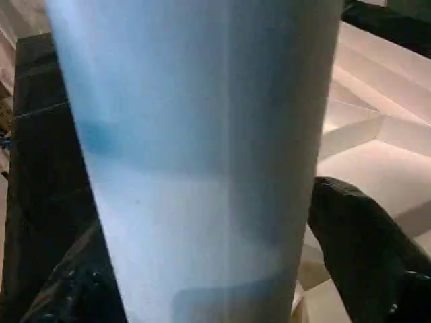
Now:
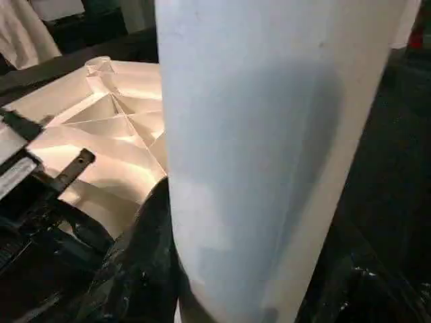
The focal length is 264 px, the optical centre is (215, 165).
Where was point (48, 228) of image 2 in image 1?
out of view
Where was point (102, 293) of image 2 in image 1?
on the gripper
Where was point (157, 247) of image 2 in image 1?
on the gripper
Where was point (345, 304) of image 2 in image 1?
moved
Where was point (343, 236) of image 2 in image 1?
on the gripper
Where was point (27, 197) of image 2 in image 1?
out of view
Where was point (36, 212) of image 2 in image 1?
out of view
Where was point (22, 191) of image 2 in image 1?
out of view
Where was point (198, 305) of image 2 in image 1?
out of view
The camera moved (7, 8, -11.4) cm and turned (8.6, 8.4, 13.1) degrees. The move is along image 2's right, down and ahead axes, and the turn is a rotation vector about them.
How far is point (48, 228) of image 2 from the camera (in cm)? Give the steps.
Same point in image 1: out of view, so can't triangulate
Estimated depth ≈ 19.5 cm
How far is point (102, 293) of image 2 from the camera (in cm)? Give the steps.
Same point in image 1: it moves with the camera, so can't triangulate
Estimated depth ≈ 5.4 cm
